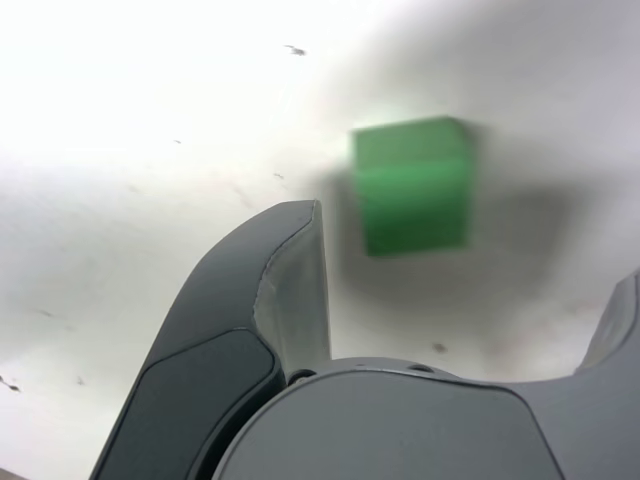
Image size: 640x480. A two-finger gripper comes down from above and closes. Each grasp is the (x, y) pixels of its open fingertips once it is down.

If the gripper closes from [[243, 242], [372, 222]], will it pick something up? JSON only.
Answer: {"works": false, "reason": "finger_hits_object"}

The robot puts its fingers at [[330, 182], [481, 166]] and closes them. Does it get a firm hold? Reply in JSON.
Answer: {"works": true}

